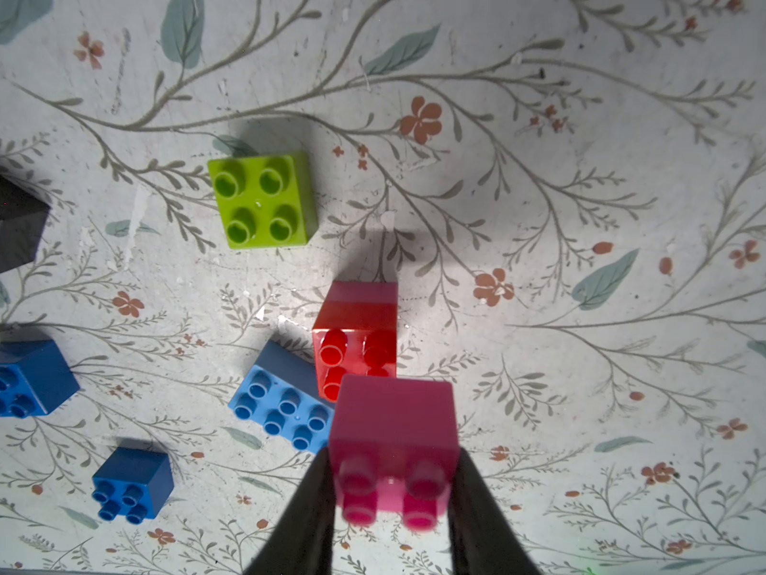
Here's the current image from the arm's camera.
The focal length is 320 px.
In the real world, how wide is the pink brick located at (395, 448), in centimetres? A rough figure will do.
3 cm

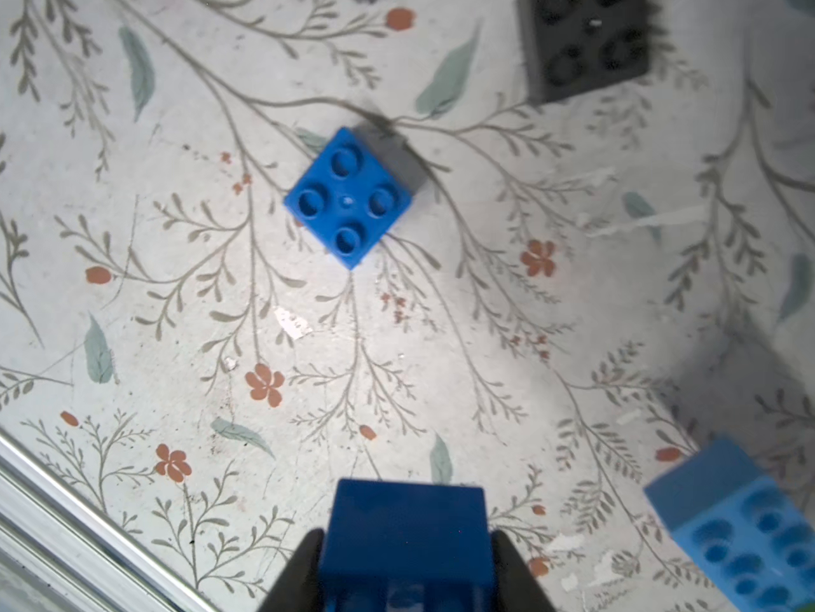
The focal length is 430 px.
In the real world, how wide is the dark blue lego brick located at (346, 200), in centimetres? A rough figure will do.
3 cm

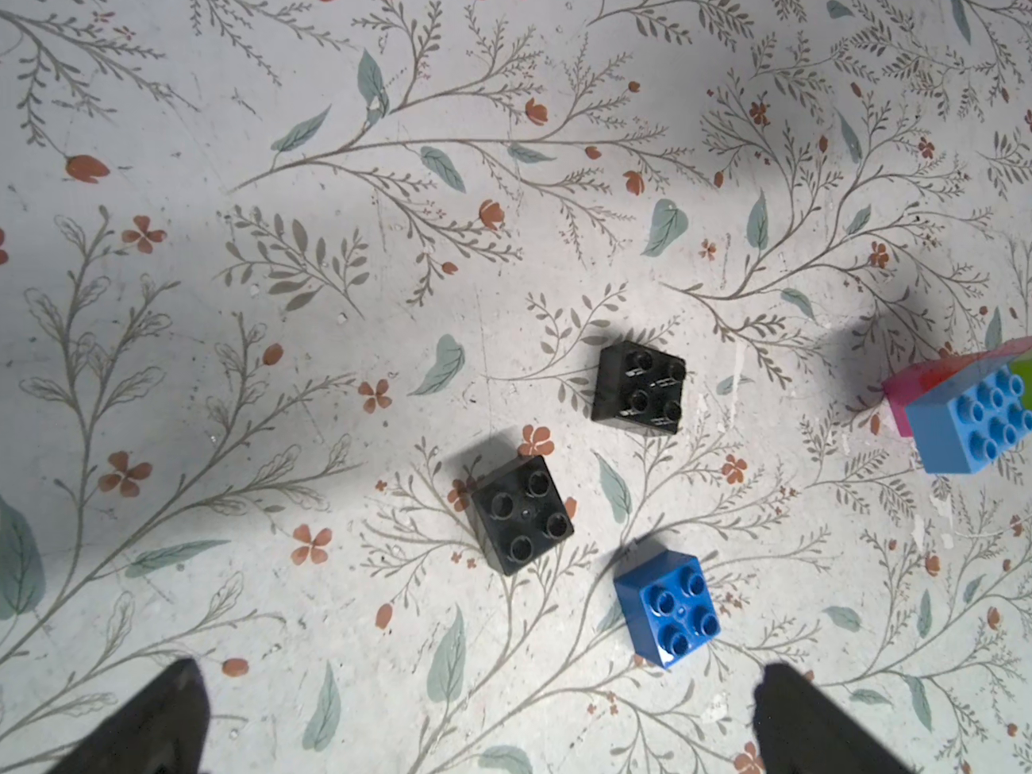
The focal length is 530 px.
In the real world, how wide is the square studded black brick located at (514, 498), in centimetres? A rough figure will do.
3 cm

